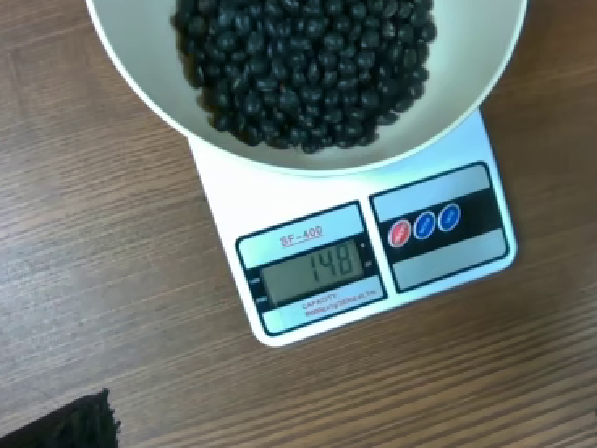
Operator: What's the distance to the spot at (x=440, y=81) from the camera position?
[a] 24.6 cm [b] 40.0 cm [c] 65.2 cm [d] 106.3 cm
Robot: a
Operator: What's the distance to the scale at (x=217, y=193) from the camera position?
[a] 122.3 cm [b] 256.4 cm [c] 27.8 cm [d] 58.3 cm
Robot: c
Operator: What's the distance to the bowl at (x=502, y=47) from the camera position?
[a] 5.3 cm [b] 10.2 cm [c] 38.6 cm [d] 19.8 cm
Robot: d
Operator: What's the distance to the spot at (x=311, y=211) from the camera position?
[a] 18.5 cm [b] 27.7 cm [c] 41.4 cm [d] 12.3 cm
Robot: b
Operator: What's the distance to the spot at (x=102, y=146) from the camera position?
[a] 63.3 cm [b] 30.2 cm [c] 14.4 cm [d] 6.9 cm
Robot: b
